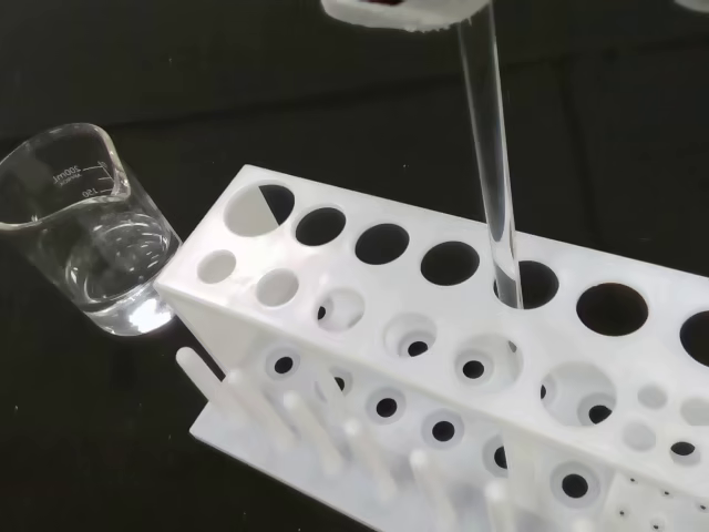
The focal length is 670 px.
Estimate how far from the lens the surface at (321, 22) is.
Answer: approx. 0.519 m
Which is further into the scene, the white test tube rack @ (443, 366) or the surface at (120, 227)?
Answer: the surface at (120, 227)
Can you see whether the surface at (14, 112) or the surface at (211, 461) is farther from the camera?
Answer: the surface at (14, 112)
The white test tube rack @ (443, 366) is how far from the surface at (211, 461)?
Answer: approx. 0.150 m
Can you tell how far the surface at (305, 389) is from the camera?
Answer: approx. 0.325 m
What depth does the camera see the surface at (192, 323) at?
Answer: approx. 0.295 m
